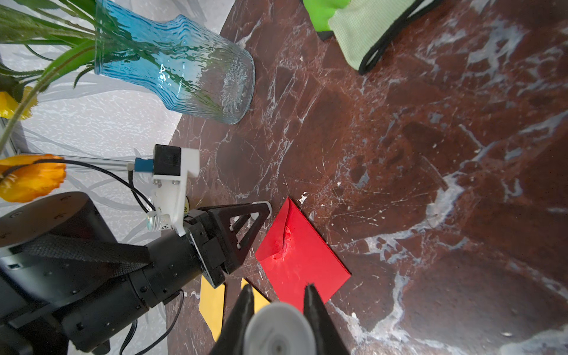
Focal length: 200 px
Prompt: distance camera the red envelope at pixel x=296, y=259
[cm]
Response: roughly 24.4cm

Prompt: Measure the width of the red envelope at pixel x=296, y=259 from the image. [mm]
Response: roughly 108mm

